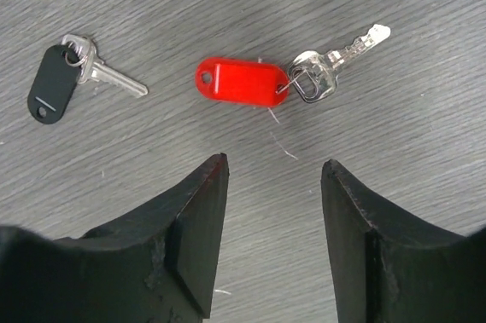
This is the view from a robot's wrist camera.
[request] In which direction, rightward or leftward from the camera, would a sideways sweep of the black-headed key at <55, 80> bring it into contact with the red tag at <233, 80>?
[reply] rightward
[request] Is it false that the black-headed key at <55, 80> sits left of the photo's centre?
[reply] no
